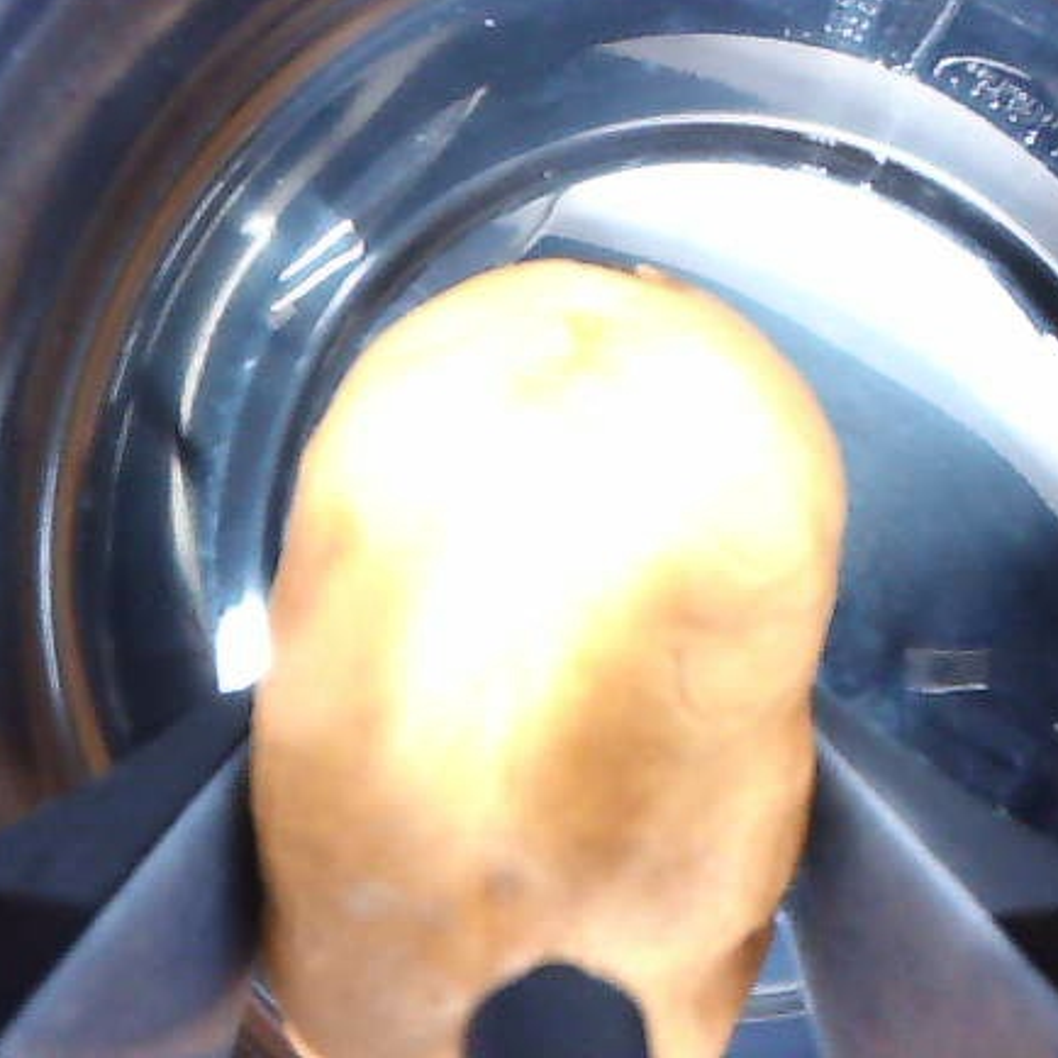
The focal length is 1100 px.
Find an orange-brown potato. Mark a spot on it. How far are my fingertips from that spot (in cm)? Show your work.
Where the fingertips would meet: at (542, 681), depth ≈ 13.4 cm
Orange-brown potato: at (549, 691), depth ≈ 8.4 cm
Ahead = object depth − fingertip depth = 8.4 − 13.4 = -5.0 cm
Right of the fingertips ≈ 0.1 cm
Down from the fingertips ≈ -0.9 cm
Distance = √(ahead² + right² + down²) = √((-5.0)² + 0.1² + (-0.9)²) = 5.1 cm
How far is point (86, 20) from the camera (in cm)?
12.3
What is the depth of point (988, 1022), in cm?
8.4
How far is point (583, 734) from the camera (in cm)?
8.5
